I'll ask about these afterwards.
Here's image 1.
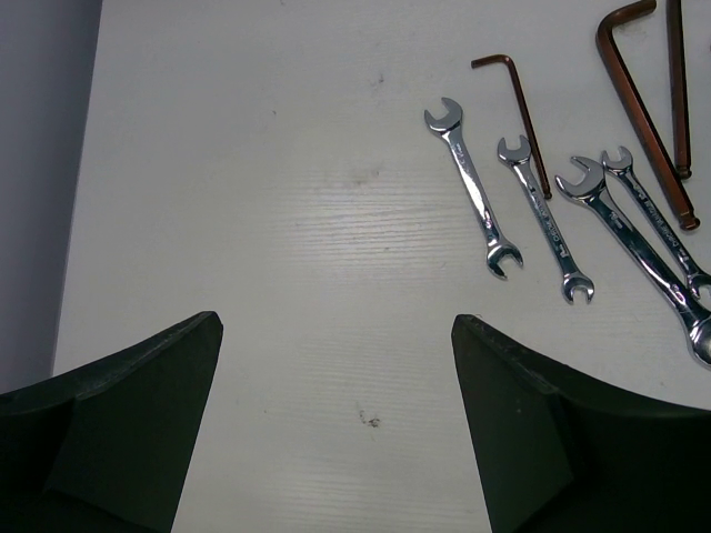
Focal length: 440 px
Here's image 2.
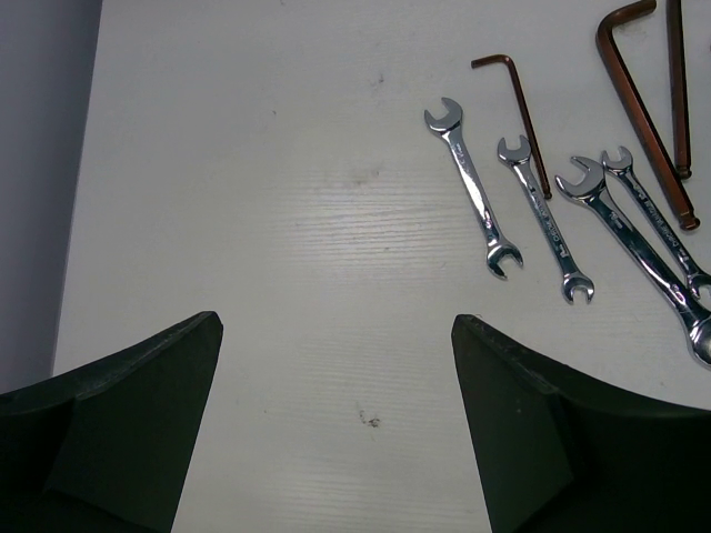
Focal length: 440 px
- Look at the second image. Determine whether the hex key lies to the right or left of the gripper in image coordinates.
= right
